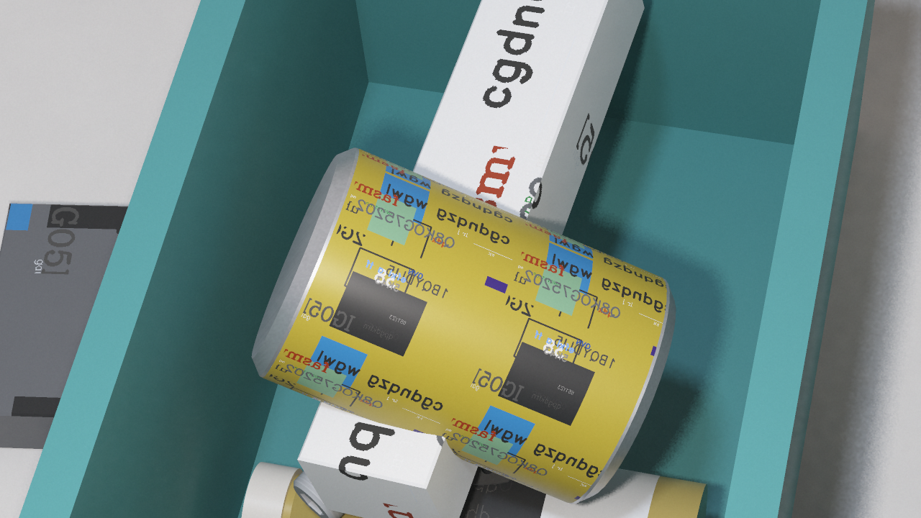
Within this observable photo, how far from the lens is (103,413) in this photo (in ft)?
2.204

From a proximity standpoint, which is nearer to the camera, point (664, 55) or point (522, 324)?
point (522, 324)

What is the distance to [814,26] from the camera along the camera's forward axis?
0.843 metres

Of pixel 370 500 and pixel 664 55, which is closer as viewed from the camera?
pixel 370 500

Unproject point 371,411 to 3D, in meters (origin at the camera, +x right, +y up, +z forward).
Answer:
(-0.026, -0.045, 0.712)

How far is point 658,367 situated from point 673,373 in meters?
0.154

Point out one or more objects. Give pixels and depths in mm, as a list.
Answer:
- can [467, 327]: 694 mm

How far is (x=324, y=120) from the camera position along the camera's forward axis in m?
0.873

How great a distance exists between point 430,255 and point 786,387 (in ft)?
0.358

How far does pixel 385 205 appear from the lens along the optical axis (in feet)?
2.292

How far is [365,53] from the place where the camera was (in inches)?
36.13

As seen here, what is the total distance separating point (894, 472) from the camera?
2.739 ft

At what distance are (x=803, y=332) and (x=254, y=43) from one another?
8.04 inches

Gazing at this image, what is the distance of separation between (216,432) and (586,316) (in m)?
0.152

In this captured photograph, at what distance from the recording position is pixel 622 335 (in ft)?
2.307

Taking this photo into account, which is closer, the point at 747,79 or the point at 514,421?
the point at 514,421

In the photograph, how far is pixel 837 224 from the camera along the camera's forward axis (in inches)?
32.39

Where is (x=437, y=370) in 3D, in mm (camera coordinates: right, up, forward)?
(-7, -32, 696)
